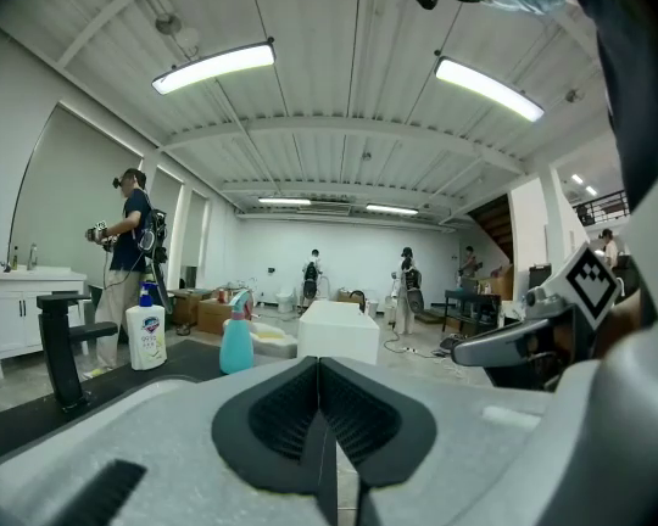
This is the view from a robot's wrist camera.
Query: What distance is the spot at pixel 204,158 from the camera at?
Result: Roughly 106.5 inches from the viewpoint.
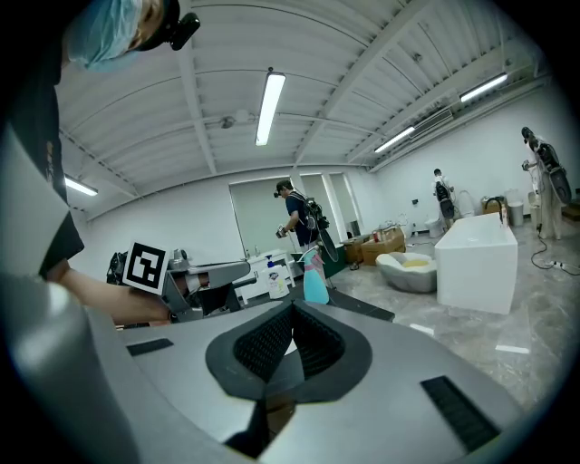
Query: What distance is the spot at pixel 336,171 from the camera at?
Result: Roughly 154.3 inches from the viewpoint.
